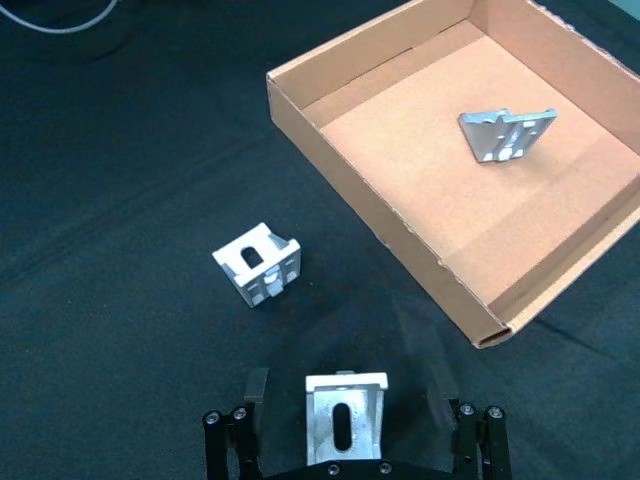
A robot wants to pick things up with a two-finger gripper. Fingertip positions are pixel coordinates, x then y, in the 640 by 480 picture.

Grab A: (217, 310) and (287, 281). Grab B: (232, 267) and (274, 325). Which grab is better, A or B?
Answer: B

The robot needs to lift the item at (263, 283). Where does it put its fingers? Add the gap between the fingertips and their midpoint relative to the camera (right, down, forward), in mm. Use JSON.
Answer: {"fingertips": [[231, 310], [309, 256]], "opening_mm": 52, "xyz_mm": [-26, 23, 214]}

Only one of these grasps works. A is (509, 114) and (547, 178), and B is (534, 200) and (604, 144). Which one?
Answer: A

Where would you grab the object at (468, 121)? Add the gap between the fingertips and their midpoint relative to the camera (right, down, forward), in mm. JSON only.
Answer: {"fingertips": [[486, 106], [517, 161]], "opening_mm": 47, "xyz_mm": [122, -72, 262]}

